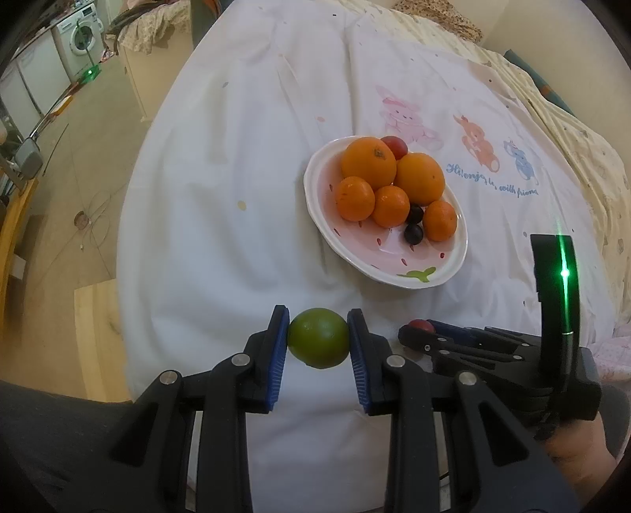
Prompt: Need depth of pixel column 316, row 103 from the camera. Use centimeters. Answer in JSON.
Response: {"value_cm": 29.7}

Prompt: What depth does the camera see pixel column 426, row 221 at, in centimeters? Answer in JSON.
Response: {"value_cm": 24.5}

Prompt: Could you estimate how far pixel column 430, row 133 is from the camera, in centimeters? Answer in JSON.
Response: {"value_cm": 33.5}

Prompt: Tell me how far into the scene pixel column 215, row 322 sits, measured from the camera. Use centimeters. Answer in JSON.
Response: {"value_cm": 17.1}

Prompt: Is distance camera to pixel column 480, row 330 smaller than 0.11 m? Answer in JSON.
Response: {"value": false}

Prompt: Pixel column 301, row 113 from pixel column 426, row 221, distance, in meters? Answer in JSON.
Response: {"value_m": 0.207}

